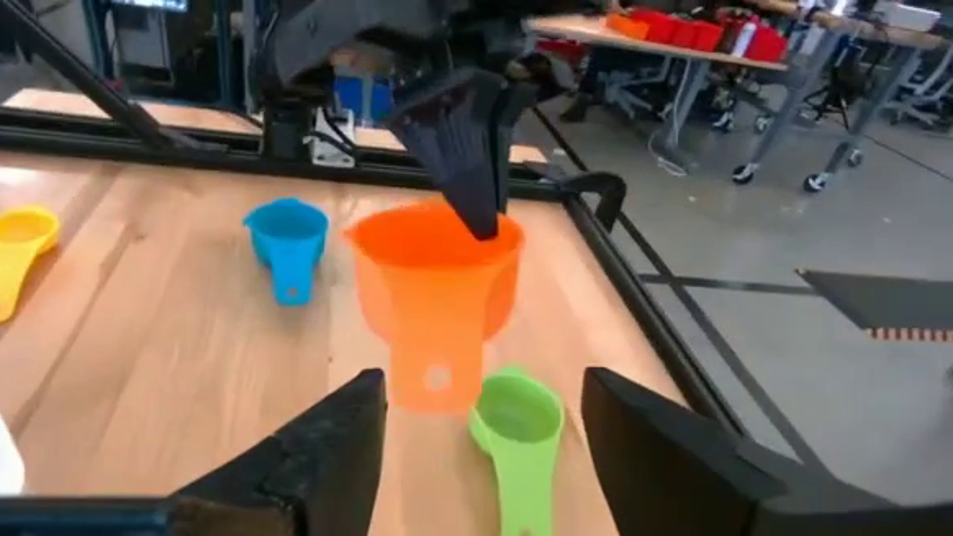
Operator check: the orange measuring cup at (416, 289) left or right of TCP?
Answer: Left
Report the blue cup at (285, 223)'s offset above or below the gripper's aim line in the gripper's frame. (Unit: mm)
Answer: Down 56 mm
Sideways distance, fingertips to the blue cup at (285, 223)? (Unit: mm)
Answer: Left 152 mm
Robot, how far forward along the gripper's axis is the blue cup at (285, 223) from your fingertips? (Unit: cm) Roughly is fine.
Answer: Approximately 41 cm
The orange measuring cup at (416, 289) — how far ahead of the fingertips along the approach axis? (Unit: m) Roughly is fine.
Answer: Approximately 0.09 m
